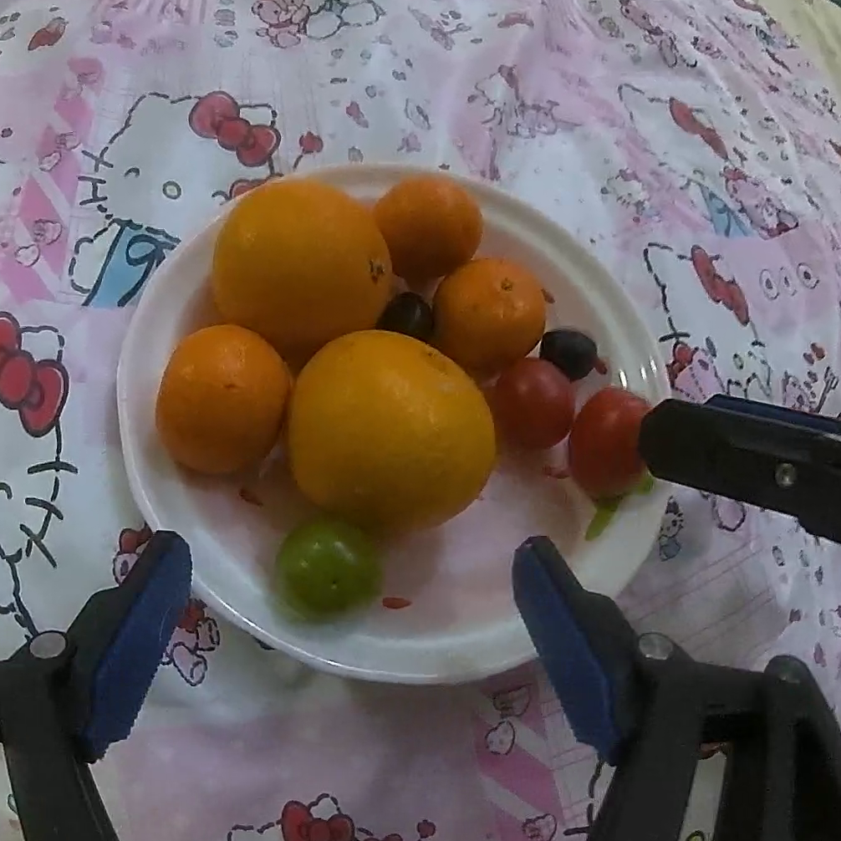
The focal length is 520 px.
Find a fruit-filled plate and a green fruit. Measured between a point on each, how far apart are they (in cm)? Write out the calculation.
Fruit-filled plate: pixel (441, 619), depth: about 14.5 cm
Green fruit: pixel (330, 570), depth: about 12.9 cm
Offset in the image plane: about 3.9 cm
Depth offset = 14.5 - 12.9 = 1.6 cm
Distance = sqrt(offset in the image plane^2 + depth offset^2) = sqrt(3.9^2 + 1.6^2) = 4.2 cm
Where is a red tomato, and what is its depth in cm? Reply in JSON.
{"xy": [604, 438], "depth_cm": 15.5}
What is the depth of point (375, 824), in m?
0.127
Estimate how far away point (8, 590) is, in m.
0.130
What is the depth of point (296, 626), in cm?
13.0
